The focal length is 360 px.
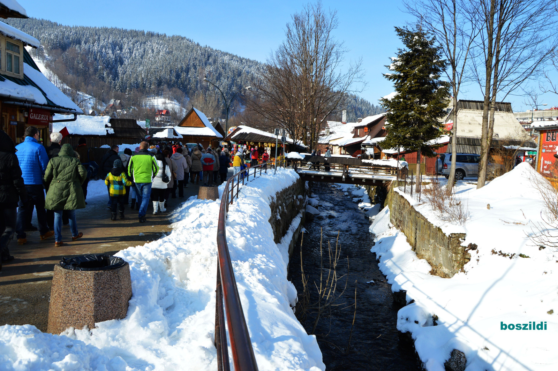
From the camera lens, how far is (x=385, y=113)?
3031 centimetres

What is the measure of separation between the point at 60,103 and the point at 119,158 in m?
6.63

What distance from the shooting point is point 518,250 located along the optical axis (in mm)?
9000

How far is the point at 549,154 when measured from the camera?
57.0 ft

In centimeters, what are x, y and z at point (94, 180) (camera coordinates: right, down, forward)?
(-713, -21, 1398)

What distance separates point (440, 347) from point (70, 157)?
26.8 feet

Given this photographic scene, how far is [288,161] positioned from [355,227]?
24.8ft

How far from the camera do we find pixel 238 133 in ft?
110

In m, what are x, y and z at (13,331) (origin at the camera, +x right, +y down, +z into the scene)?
(-1.81, 1.00, 2.46)

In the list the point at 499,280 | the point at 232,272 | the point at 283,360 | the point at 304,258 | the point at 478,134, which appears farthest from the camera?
the point at 478,134

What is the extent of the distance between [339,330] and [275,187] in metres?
6.40

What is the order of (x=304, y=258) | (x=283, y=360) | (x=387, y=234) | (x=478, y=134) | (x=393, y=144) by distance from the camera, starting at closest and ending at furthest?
(x=283, y=360) → (x=304, y=258) → (x=387, y=234) → (x=393, y=144) → (x=478, y=134)

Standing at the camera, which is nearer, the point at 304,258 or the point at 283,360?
the point at 283,360

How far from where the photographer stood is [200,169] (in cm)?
1477

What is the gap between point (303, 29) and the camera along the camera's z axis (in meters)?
32.6

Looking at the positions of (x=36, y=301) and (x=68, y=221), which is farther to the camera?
(x=68, y=221)

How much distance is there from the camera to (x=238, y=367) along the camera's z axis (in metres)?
1.33

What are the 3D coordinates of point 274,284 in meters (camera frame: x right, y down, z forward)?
(-0.06, 1.44, 5.25)

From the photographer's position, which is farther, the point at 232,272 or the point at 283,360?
the point at 283,360

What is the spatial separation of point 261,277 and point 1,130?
4.08 meters

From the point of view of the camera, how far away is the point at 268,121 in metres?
44.1

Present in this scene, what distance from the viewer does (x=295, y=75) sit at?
32.2m

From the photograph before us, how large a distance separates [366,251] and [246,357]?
15.5 m
